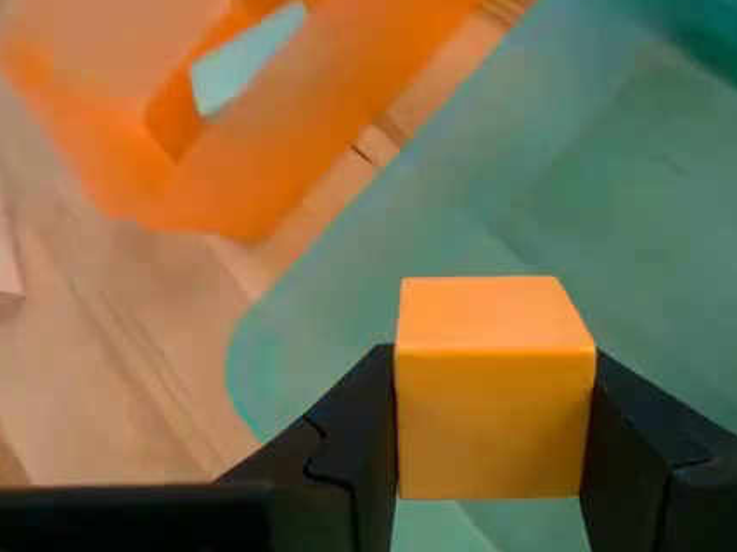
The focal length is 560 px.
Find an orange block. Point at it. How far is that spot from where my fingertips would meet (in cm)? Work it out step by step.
Where the fingertips would meet: at (479, 366), depth ~ 10.9 cm
Orange block: at (495, 357), depth ~ 8.3 cm
Forward = object depth - fingertip depth = 8.3 - 10.9 = -2.6 cm
Right of the fingertips ~ 0.0 cm
Down from the fingertips ~ -0.6 cm
Total distance = sqrt(forward**2 + right**2 + down**2) = sqrt((-2.6)**2 + 0.0**2 + (-0.6)**2) = 2.7 cm
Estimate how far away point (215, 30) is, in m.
0.288
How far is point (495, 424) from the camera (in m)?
0.086
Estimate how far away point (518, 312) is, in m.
0.096
